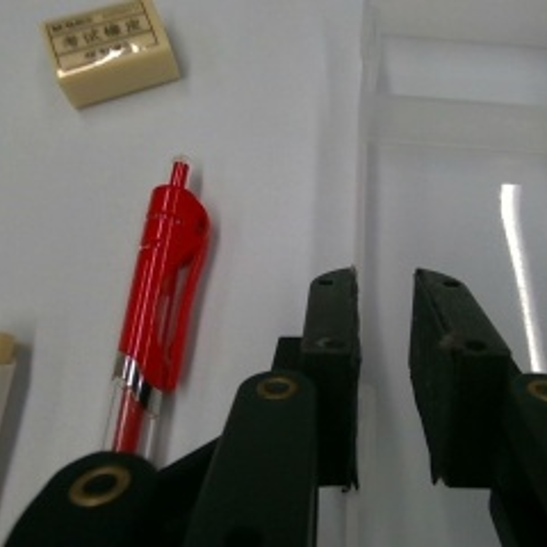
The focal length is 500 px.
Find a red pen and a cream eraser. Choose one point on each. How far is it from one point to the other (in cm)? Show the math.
Red pen: pixel (172, 254), depth ≈ 11.8 cm
Cream eraser: pixel (108, 44), depth ≈ 13.5 cm
Offset across the image ≈ 6.3 cm
Depth offset = 13.5 - 11.8 = 1.7 cm
Straight-line distance = √(offset across the image² + depth offset²) = √(6.3² + 1.7²) = 6.5 cm
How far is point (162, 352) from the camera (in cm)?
11.3
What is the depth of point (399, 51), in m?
0.157
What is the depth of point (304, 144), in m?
0.143
